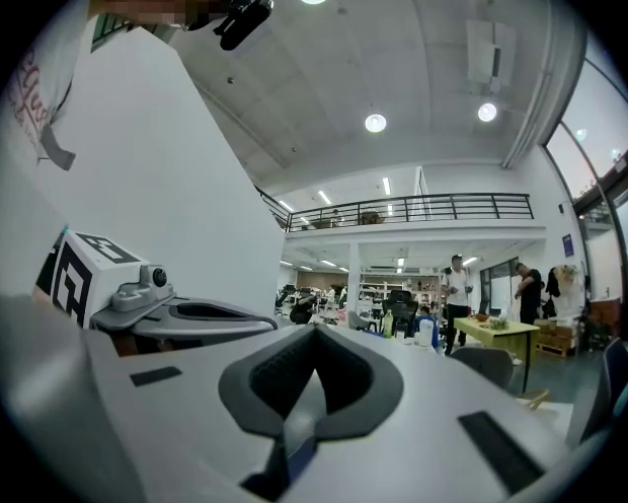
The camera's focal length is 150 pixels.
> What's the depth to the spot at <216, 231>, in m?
1.650 metres
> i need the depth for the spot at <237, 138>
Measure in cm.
456.1 centimetres
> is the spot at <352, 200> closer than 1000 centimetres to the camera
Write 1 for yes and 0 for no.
1
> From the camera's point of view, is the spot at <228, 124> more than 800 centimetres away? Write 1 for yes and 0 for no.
0
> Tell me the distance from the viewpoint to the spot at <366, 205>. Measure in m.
5.480 metres
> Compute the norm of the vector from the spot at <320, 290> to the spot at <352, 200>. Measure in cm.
469.8 centimetres
